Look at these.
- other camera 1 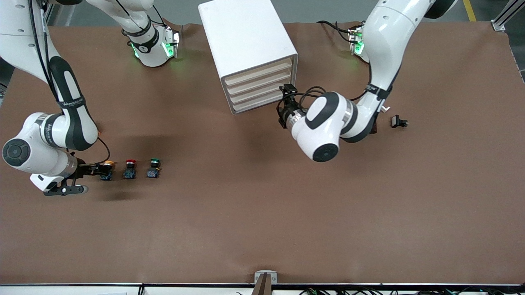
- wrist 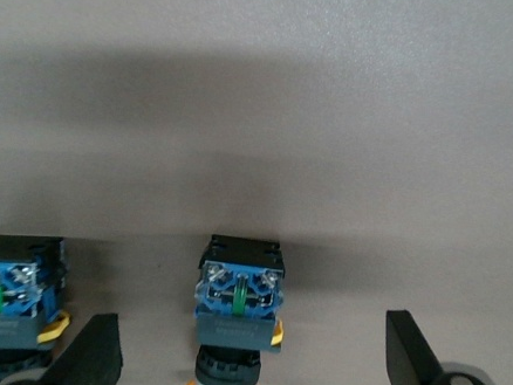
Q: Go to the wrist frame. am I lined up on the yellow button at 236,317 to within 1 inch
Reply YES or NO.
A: YES
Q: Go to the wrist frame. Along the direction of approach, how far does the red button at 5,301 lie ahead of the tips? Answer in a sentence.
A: In the gripper's forward direction, the gap from the tips to the red button at 5,301 measures 0.9 inches.
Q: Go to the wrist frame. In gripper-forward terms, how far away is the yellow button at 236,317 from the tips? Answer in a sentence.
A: Along the gripper's pointing direction, the yellow button at 236,317 lies ahead of the fingertips by 1.1 inches.
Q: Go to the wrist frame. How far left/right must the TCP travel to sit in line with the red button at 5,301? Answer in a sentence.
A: The arm's lateral step to align the jaws with the red button at 5,301 is 4.1 inches left.
